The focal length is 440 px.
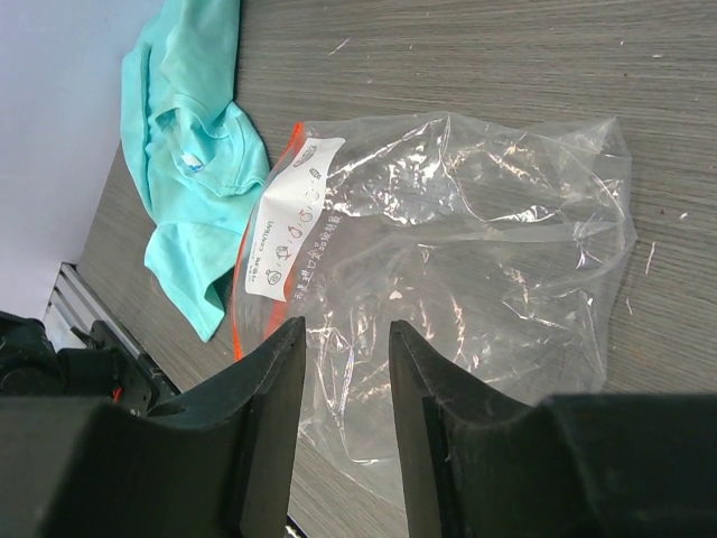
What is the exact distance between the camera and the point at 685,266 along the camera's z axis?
8.30 inches

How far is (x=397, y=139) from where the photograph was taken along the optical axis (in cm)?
30.7

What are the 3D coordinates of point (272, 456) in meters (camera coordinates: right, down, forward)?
(-0.016, 0.037, 0.088)

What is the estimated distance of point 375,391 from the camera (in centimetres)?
29.9

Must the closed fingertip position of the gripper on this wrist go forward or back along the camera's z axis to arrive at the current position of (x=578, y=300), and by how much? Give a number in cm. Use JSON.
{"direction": "forward", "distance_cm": 8.8}

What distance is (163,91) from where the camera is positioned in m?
0.60

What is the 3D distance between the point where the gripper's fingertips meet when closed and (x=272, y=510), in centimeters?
7.0

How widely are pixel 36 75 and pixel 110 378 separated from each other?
465mm

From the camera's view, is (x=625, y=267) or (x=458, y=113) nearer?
(x=625, y=267)

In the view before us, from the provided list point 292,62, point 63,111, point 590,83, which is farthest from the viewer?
point 63,111

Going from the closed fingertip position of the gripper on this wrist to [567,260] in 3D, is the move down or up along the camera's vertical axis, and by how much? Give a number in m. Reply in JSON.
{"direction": "up", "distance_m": 0.025}

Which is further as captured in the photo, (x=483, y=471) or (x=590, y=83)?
(x=590, y=83)

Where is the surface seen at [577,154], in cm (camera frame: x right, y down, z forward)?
(12.3, -6.5, 23.8)

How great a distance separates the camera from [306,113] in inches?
16.18

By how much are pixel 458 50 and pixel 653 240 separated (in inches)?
7.42

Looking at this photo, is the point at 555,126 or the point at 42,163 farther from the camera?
the point at 42,163

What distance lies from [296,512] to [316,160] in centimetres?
26.7

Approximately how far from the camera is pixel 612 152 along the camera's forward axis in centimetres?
22.5

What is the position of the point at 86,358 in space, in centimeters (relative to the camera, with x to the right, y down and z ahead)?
(-30.8, 9.7, 50.5)

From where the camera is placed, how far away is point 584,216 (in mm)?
240

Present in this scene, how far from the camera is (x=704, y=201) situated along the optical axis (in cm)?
21.1

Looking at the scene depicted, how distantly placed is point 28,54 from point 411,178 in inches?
25.30

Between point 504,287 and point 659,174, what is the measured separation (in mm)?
98

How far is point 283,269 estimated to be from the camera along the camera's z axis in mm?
296

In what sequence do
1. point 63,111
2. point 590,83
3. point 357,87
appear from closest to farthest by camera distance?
1. point 590,83
2. point 357,87
3. point 63,111

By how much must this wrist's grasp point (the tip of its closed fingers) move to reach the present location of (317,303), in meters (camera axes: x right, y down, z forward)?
(-0.022, 0.002, 0.153)

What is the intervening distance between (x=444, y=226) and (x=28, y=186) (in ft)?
2.25
